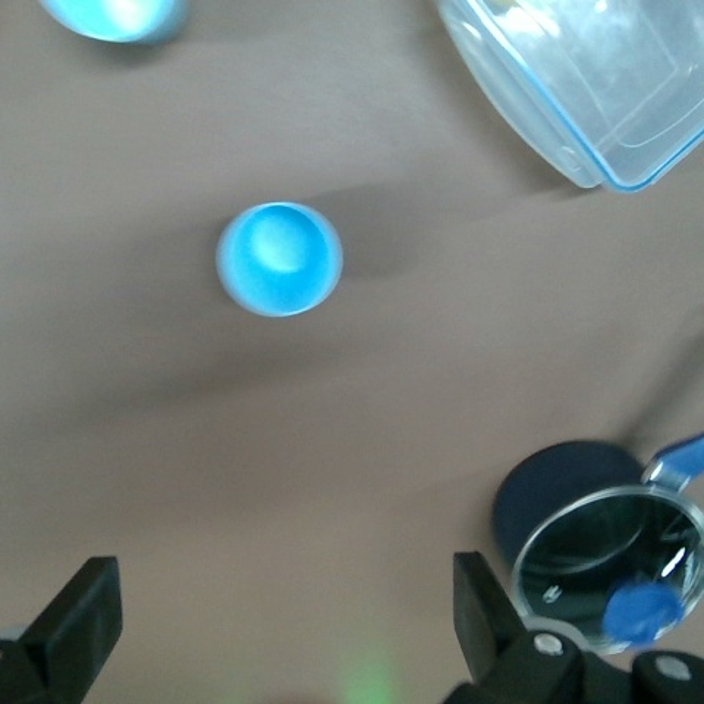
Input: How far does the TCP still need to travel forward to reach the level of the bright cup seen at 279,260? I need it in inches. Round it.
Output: The fingertips would draw even with the bright cup seen at 279,260 after a forward move of 11 in.
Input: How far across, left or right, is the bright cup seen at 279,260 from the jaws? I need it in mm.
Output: The lateral move that lines the hand up with the bright cup seen at 279,260 is 21 mm left.
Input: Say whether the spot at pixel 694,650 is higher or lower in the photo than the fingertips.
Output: The spot at pixel 694,650 is lower in the photo.
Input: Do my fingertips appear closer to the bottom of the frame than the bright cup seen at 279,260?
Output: Yes.
